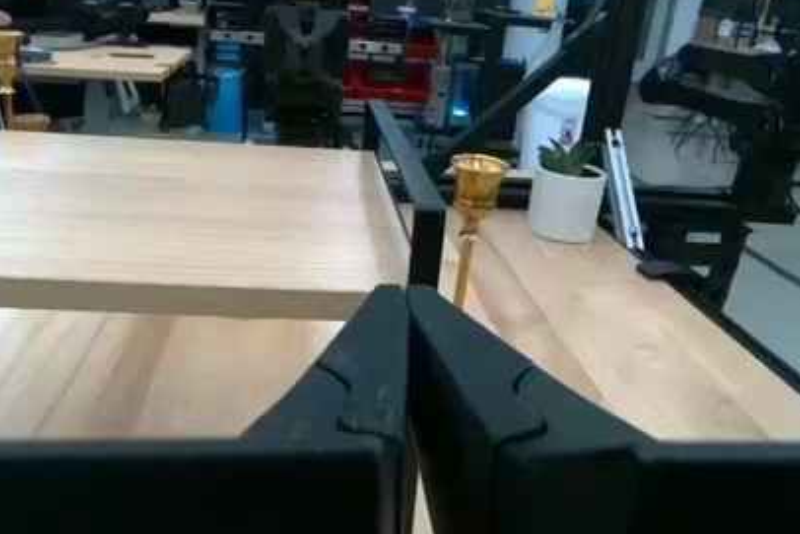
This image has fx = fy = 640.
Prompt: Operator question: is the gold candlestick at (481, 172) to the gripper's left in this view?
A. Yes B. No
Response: B

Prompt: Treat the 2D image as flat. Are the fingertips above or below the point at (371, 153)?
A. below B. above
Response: A

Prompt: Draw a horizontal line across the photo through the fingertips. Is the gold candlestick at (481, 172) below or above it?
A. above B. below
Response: A

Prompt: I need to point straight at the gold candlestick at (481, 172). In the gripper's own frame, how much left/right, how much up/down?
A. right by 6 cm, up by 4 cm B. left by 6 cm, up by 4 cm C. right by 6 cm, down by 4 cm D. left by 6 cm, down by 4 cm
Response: C

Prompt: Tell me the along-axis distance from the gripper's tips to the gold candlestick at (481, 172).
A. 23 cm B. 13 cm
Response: A

